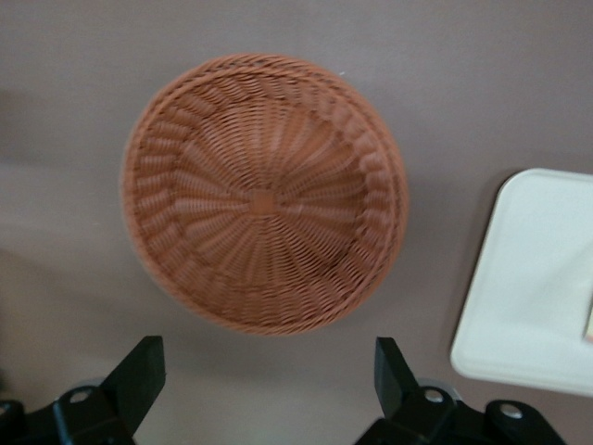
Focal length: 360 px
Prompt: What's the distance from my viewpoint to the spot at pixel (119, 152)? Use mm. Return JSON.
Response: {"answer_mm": 415}

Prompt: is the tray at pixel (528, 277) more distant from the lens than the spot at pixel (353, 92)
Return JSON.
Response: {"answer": true}

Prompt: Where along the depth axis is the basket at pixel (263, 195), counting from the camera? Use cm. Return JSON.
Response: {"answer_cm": 40}

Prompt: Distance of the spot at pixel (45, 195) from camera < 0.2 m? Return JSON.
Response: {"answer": false}

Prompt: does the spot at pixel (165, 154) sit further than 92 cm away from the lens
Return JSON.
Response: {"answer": false}

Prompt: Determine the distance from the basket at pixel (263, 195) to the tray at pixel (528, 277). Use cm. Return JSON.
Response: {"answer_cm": 32}

